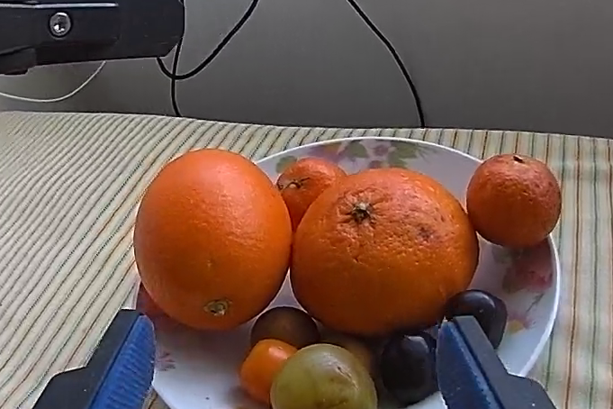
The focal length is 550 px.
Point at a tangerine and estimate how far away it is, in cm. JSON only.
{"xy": [214, 228], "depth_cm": 19.4}
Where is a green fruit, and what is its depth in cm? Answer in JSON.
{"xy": [324, 395], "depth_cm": 15.8}
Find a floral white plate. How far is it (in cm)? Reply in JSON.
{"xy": [194, 378], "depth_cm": 20.0}
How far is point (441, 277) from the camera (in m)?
0.189
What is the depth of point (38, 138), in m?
0.446
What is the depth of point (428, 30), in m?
0.447
